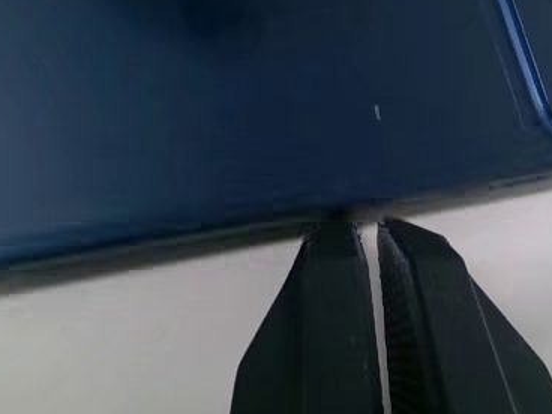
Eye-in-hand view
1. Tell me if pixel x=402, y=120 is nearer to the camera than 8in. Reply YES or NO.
YES.
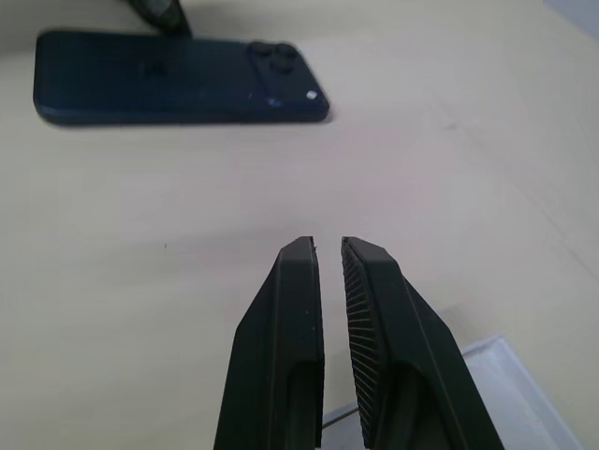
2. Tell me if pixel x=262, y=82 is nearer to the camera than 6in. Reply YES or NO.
NO.
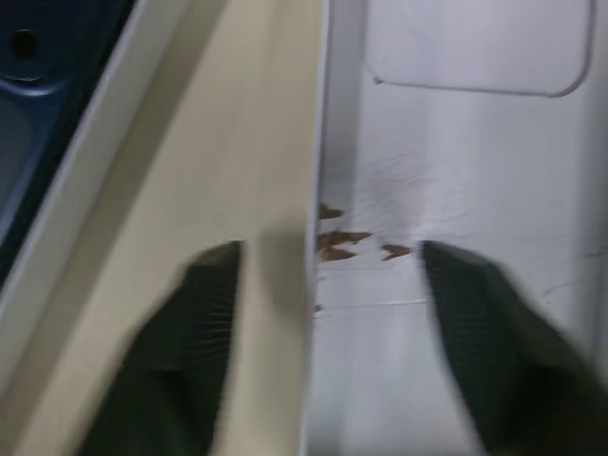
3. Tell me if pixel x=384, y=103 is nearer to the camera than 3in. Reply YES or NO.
NO.
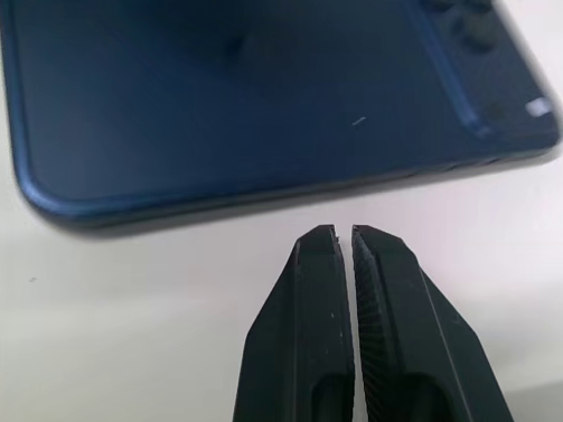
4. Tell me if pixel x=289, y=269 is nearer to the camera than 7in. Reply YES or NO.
YES.
